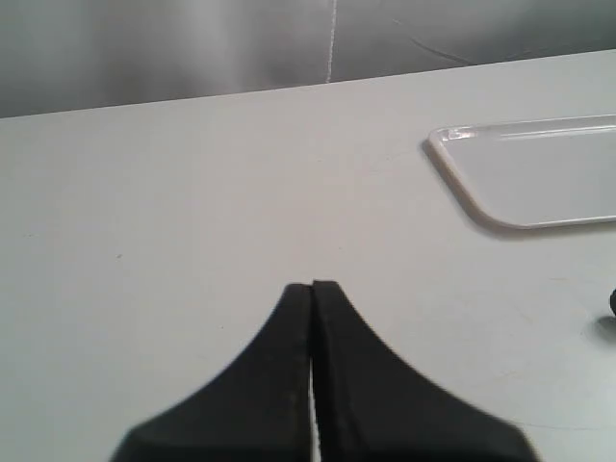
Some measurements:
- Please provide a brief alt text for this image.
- Gripper's view of a mostly bare work surface
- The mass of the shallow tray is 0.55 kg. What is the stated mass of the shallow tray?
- 0.55 kg
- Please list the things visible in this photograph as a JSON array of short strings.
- ["white tabletop", "shallow pale tray", "dark gripper", "small dark object at the right edge", "grey background"]
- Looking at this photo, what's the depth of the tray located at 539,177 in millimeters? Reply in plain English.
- Depth: 440 mm.
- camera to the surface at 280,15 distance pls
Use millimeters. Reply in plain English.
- Depth: 609 mm.
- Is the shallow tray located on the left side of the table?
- No, the shallow tray is on the right side of the table.
